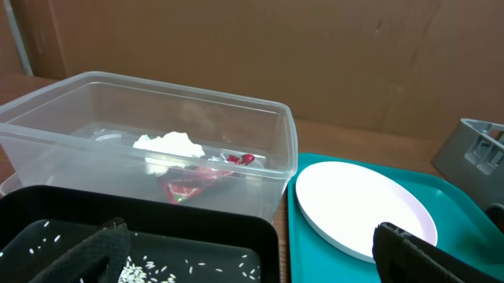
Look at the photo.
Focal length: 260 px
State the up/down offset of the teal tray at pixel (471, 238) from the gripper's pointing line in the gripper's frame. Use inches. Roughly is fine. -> 8 inches down
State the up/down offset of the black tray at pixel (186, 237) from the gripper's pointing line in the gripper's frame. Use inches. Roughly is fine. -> 6 inches down
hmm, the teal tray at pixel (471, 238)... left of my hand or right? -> Right
